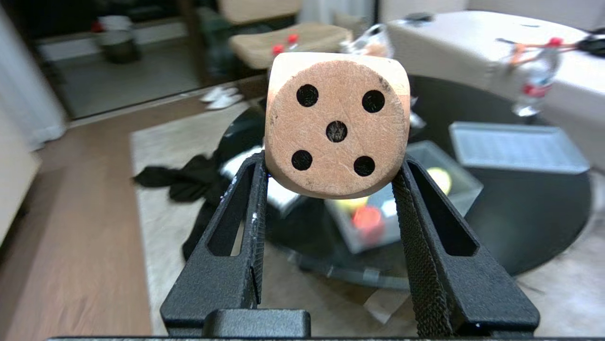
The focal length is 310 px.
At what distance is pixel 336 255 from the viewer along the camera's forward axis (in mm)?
567

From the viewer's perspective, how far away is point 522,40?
1340 mm

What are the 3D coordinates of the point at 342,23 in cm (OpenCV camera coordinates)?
(25.3, -93.2, 192.0)

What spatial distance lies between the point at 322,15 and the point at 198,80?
1031 mm

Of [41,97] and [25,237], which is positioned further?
[41,97]

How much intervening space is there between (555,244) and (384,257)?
0.311 m

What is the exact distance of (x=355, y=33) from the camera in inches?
71.30

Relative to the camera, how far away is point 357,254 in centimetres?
56.5

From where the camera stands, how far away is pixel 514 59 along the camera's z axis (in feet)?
3.963

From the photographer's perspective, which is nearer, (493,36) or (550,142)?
(550,142)

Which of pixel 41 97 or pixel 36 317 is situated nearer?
pixel 36 317

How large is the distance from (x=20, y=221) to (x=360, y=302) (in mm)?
1417

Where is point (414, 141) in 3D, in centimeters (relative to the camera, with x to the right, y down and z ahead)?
(30.2, -8.3, 82.3)

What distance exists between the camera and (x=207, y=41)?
218.4 centimetres

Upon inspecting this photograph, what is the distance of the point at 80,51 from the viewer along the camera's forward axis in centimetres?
281.5

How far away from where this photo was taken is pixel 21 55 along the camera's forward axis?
1468 millimetres

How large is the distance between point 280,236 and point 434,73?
4.420 ft

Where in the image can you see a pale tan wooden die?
(336, 124)
